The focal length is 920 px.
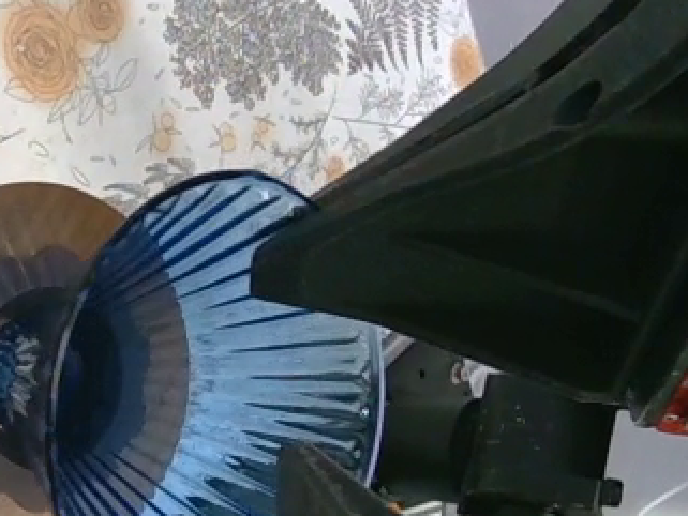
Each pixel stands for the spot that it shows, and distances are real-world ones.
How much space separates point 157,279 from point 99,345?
0.03 meters

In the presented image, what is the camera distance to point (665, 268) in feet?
0.60

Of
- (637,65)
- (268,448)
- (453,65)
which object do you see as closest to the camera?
(637,65)

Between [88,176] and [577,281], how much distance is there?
0.905ft

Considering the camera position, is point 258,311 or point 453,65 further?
point 453,65

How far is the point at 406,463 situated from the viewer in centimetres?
54.0

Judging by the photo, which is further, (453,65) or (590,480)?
(453,65)

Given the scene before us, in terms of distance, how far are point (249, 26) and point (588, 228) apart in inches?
13.89

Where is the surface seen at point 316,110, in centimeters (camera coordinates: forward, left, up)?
(55.2, 1.9, 8.5)

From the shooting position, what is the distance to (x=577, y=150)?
181 mm

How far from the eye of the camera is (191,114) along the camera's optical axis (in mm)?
471

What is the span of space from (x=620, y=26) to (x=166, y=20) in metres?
0.33

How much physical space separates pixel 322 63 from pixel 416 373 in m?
0.20

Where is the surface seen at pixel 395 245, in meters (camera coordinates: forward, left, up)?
(0.199, -0.009, 0.002)

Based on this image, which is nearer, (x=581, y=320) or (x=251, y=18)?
(x=581, y=320)

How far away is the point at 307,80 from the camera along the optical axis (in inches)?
21.57

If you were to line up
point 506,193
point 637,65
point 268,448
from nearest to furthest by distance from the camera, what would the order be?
point 637,65
point 506,193
point 268,448

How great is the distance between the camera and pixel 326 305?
209 millimetres

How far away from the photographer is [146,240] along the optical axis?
18.5 centimetres

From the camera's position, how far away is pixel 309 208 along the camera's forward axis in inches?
8.06

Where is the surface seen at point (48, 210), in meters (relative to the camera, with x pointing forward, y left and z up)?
(0.225, 0.074, 0.012)

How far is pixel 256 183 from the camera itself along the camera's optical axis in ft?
0.64

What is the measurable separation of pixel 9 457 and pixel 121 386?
0.03 m
